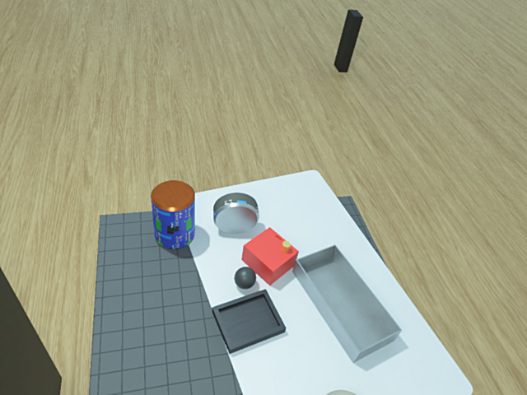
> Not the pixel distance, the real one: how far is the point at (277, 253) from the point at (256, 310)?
10.3 cm
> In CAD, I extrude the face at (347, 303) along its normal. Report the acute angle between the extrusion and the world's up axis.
0 deg
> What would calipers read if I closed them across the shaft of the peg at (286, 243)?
1.4 cm
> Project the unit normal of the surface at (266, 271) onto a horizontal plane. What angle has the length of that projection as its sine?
89 deg
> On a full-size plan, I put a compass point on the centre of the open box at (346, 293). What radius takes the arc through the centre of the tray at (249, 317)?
16.5 cm
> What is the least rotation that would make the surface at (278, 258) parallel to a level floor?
0 deg
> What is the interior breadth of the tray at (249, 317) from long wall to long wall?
6.2 cm
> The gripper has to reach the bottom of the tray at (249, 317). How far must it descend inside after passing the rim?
0.8 cm
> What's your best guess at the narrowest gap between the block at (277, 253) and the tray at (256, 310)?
1.8 cm
